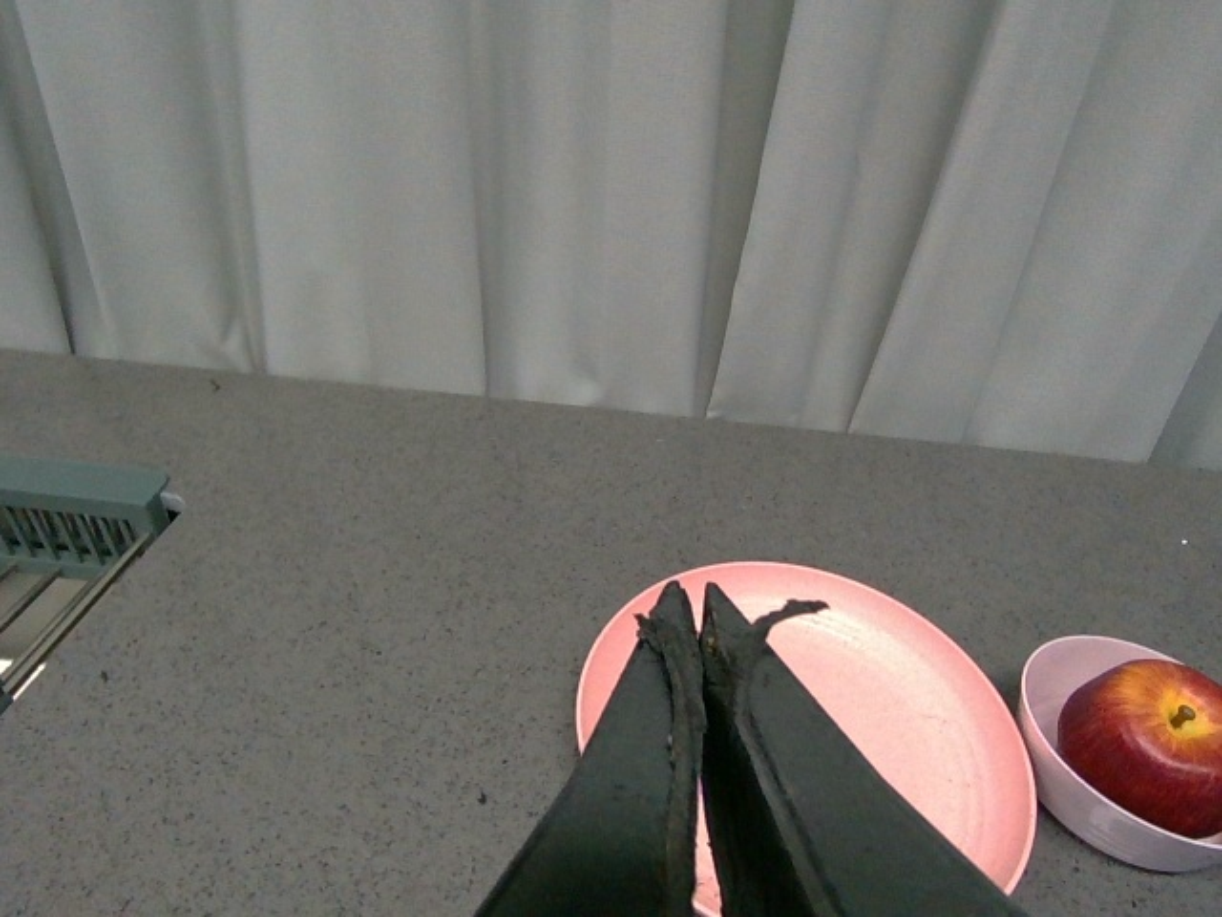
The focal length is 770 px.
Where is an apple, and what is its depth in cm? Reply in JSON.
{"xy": [1138, 730], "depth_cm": 35.0}
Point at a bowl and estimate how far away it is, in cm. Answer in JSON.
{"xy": [1062, 663], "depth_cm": 42.4}
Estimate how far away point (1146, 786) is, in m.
0.343
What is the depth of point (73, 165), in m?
0.608
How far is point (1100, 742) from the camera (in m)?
0.359
